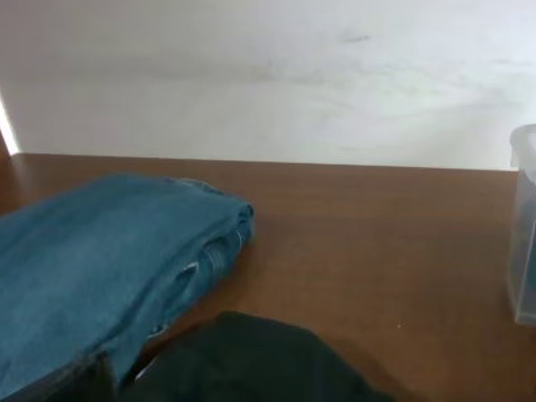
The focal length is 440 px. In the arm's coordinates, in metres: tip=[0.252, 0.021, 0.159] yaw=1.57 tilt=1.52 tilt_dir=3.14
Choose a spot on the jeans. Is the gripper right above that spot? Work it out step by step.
Jeans: at (34, 296)
Going straight down, the gripper lands: below the picture
Offset right in the picture ≈ -0.201 m
Offset up in the picture ≈ 0.165 m
Picture right, in the arm's axes = (cos(yaw), sin(yaw)) = (cos(1.57), sin(1.57)) = (0.001, 1.000)
Picture up, in the arm's axes = (-sin(yaw), cos(yaw)) = (-1.000, 0.001)
Move = offset right × picture right + offset up × picture up = -0.201 × (0.001, 1.000) + 0.165 × (-1.000, 0.001) = (-0.165, -0.201) m
Target = tip + move = (0.252, 0.021) + (-0.165, -0.201) = (0.087, -0.180) m
Distance to move = √((-0.165)² + (-0.201)²) = 0.260 m
Lined up (within 0.02 m)? 0.260 ≥ 0.02, so no
